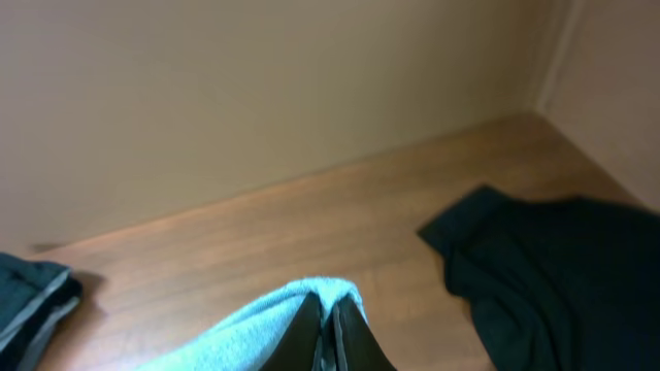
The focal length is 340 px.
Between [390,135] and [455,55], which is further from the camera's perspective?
[390,135]

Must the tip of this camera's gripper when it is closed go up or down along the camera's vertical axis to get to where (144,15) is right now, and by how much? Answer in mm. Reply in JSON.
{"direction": "up", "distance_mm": 292}

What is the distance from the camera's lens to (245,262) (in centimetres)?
67.5

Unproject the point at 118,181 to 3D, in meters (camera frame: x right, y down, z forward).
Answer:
(-0.453, -0.006, 0.720)

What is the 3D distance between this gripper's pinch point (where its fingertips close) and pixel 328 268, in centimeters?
54.5

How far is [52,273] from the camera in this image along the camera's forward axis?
0.664 m

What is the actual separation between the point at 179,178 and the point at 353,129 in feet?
1.312

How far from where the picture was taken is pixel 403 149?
0.797 m

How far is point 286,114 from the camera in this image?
673 mm

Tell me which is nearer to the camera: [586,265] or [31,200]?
[586,265]

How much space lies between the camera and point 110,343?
0.617 metres

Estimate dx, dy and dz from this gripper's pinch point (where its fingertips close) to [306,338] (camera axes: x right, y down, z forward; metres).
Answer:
(-0.004, -0.005, -0.031)

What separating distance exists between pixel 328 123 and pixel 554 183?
462 mm

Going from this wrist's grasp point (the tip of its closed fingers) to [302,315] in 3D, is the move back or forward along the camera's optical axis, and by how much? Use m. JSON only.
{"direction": "back", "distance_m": 0.021}

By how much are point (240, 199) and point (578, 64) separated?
76.5 cm

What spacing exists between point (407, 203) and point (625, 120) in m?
0.410

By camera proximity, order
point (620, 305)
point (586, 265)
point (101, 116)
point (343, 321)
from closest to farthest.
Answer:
point (343, 321), point (620, 305), point (586, 265), point (101, 116)

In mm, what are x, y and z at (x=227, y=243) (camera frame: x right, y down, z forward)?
(-214, 128, 720)

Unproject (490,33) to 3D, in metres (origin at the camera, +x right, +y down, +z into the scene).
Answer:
(0.306, -0.283, 0.622)

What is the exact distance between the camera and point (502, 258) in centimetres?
56.1

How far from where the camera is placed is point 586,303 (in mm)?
484

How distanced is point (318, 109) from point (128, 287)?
54.3 centimetres

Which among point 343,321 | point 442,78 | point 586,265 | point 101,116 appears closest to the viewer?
point 343,321

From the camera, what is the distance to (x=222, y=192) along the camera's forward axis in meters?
0.795

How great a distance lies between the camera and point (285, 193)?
0.784 meters

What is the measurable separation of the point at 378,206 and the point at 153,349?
1.636 feet

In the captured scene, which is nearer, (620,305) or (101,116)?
(620,305)
